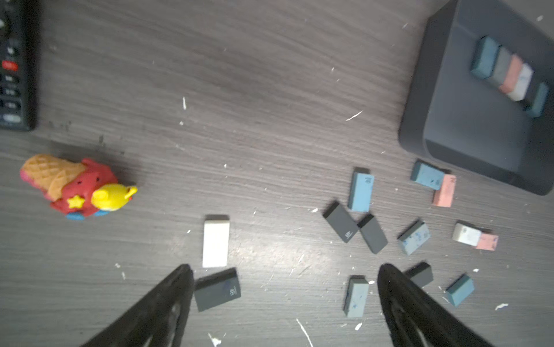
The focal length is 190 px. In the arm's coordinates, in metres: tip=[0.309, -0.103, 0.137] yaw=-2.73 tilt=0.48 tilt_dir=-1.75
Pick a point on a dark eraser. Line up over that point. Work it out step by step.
Dark eraser: at (217, 289)
Going straight down, the gripper lands at: (250, 208)
Offset right in the image: about -0.037 m
Offset up in the image: about -0.077 m
Image right, in the arm's axes = (cos(yaw), sin(yaw)) = (cos(-2.73), sin(-2.73)) = (-0.916, -0.400)
Image up, in the arm's axes = (-sin(yaw), cos(yaw)) = (0.400, -0.916)
Move = offset right * image right + offset up * image up = -0.037 * (-0.916, -0.400) + (-0.077) * (0.400, -0.916) = (0.003, 0.085) m
Target = tip + move = (0.309, -0.103) + (0.003, 0.085) = (0.312, -0.018) m
Length of the move = sqrt(0.003^2 + 0.085^2) = 0.085 m
Lined up already (within 0.02 m)? 0.085 >= 0.02, so no
